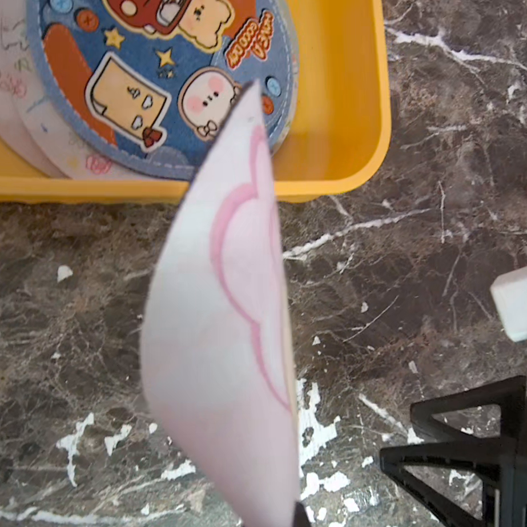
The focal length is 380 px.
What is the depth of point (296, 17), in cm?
32.2
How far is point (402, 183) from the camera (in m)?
0.349
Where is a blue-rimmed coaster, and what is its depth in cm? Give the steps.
Location: (152, 39)
Edge pixels: (38, 71), (297, 71)
Apparent size = 297 − 38 = 259 px
Physical size ≈ 18.1 cm
Distance = focal length × physical size / apparent size = 380 × 18.1 / 259 = 26.6 cm
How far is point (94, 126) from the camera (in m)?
0.245
